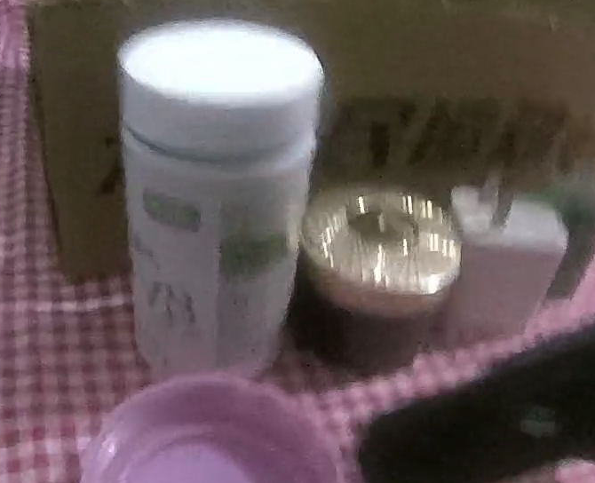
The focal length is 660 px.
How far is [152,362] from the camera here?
206 mm

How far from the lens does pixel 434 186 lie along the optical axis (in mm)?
266

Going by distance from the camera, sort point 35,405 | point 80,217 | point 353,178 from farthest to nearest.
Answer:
point 353,178
point 80,217
point 35,405

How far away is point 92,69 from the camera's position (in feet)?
0.60

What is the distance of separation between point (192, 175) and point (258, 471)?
0.09 metres

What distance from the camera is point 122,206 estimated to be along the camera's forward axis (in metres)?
0.22

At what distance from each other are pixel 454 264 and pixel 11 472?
0.15m

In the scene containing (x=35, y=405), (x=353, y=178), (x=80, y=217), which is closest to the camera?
(x=35, y=405)

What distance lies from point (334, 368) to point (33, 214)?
14.2 cm

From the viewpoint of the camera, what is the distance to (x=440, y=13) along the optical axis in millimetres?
210

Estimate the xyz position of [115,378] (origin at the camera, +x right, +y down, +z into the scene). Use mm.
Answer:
(-58, 43, 205)

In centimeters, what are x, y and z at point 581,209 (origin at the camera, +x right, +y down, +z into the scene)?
(10.9, -1.7, 24.3)

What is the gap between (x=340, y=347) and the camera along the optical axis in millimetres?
216

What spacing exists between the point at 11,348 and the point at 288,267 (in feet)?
0.32

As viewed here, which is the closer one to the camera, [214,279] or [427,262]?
[214,279]

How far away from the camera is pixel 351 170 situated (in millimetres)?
245

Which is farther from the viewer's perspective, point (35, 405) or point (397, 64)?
point (397, 64)

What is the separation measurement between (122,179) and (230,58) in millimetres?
71

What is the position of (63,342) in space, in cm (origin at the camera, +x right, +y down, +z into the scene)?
(-7.8, 3.3, 21.3)

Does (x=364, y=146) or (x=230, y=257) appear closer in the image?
(x=230, y=257)

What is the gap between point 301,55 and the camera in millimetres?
167

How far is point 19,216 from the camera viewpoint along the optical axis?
266mm

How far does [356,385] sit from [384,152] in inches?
3.37
